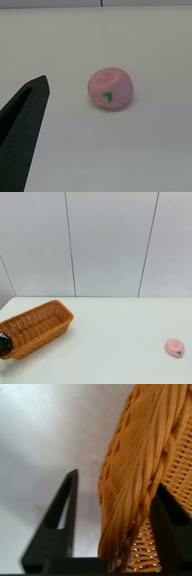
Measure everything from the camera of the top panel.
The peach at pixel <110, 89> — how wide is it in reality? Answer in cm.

Approximately 6 centimeters

